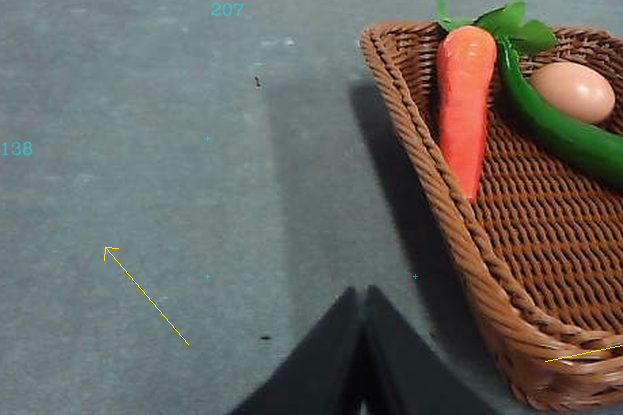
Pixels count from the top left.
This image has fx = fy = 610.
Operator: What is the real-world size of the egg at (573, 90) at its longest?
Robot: 5.4 centimeters.
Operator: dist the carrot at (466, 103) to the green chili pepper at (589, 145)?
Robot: 7.9 centimeters.
